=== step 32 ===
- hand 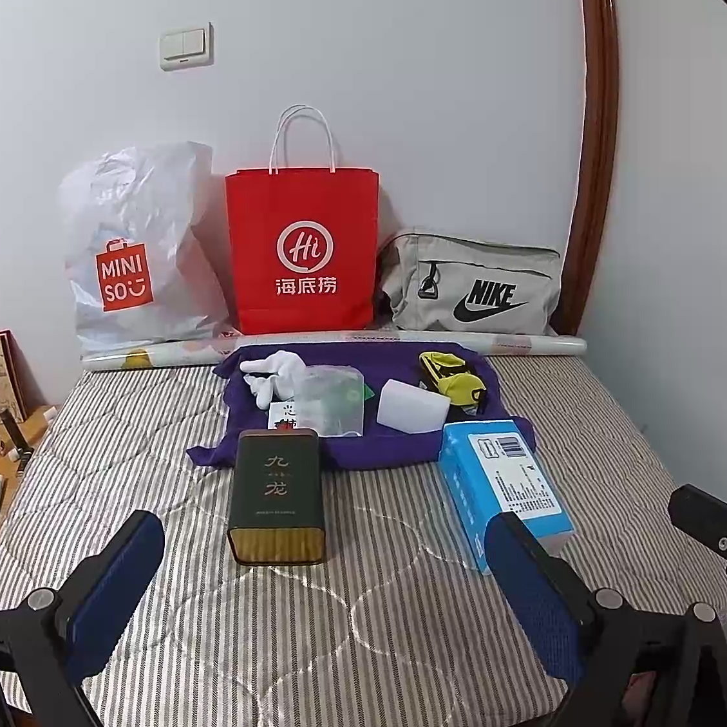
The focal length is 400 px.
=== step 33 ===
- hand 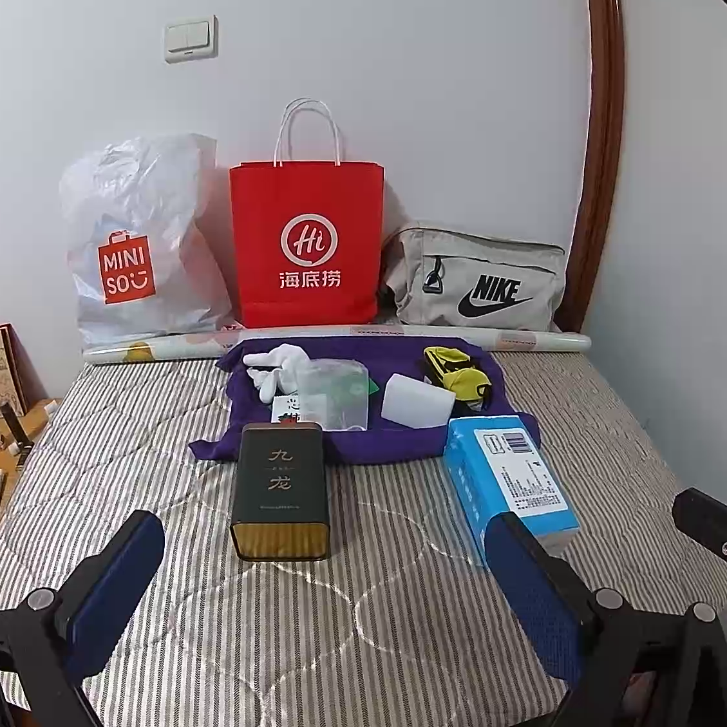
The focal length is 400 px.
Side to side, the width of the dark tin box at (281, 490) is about 7.8 cm.
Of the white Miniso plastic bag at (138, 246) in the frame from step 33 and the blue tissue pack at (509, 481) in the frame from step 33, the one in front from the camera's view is the blue tissue pack.
